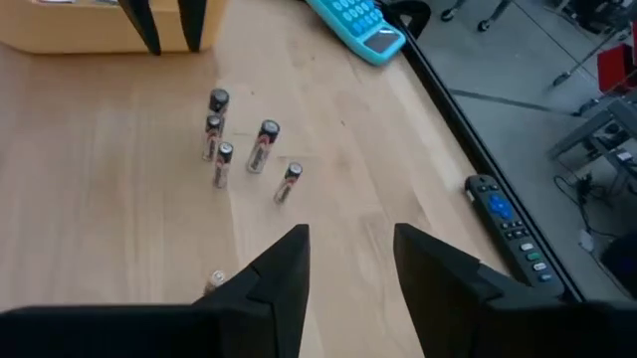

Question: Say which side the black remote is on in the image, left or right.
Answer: Right

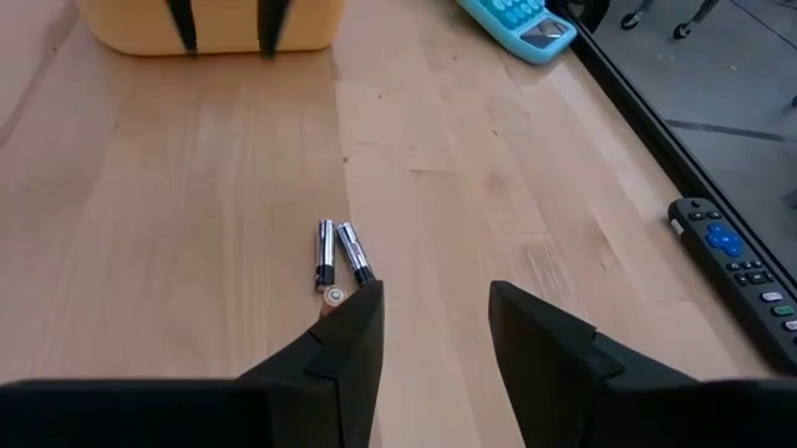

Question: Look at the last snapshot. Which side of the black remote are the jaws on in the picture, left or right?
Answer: Left

